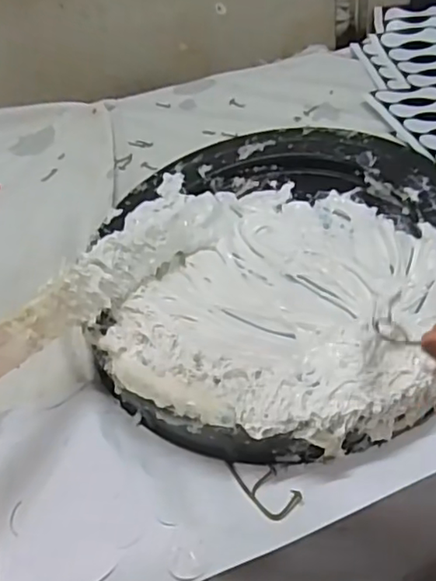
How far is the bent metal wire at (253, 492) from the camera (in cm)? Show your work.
Opposite edges: (228, 461), (283, 519)
Physical span ≈ 4.6 cm
Apparent span = sqrt((283 - 228)^2 + (519 - 461)^2) = 80 px
Focal length ≈ 590 px
Depth = focal length * physical span / apparent span = 590 * 4.6 / 80 = 33.9 cm
